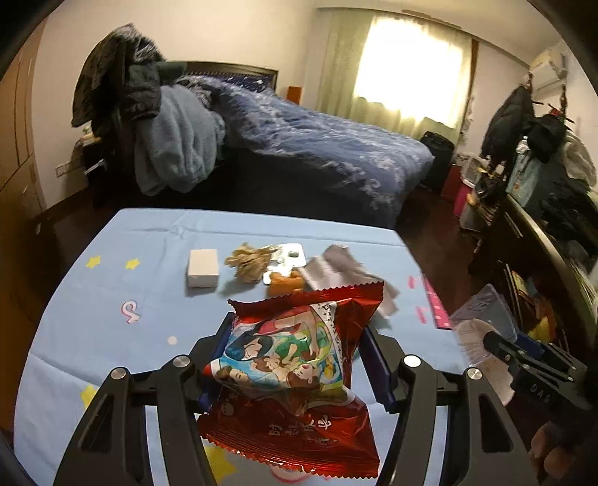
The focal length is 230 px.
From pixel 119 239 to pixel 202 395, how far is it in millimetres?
352

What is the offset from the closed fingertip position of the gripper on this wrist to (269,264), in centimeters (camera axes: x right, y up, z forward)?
(-3.4, 2.5, 17.2)

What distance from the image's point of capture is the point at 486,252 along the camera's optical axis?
104.1 cm

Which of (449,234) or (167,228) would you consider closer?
(167,228)

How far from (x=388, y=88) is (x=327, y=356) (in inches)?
132.31

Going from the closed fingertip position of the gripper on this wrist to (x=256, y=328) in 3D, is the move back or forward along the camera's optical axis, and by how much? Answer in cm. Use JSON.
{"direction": "back", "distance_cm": 3.6}

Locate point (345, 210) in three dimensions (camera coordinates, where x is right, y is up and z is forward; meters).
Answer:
(0.144, 0.134, 0.634)

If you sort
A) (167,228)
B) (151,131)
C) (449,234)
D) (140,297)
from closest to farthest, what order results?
(140,297), (167,228), (151,131), (449,234)

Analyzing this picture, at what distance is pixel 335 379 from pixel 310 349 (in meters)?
0.02

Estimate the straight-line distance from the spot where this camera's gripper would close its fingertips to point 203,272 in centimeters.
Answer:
15.8

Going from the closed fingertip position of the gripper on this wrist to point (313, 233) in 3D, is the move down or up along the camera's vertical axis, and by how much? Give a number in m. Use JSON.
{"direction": "up", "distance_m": 0.074}

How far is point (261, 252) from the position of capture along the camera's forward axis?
0.949ft

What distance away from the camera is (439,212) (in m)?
2.00

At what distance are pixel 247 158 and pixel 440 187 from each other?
2.53m

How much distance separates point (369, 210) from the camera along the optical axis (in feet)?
1.94

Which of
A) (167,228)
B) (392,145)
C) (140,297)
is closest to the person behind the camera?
(140,297)

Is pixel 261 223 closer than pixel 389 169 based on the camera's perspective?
Yes

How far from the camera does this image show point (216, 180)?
0.81 m

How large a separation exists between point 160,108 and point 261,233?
0.51 metres

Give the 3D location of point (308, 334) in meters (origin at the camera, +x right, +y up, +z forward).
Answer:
(0.006, -0.032, 0.091)

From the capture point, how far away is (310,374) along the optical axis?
0.07 meters

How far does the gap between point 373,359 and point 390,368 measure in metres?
0.01

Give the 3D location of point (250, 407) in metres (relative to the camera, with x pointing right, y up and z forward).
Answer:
(-0.017, -0.058, 0.074)

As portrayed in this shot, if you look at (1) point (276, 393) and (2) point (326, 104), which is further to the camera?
(2) point (326, 104)

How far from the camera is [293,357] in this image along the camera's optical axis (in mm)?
79

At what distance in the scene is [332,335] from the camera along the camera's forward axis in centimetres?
9.3

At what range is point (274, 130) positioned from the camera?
0.72 meters
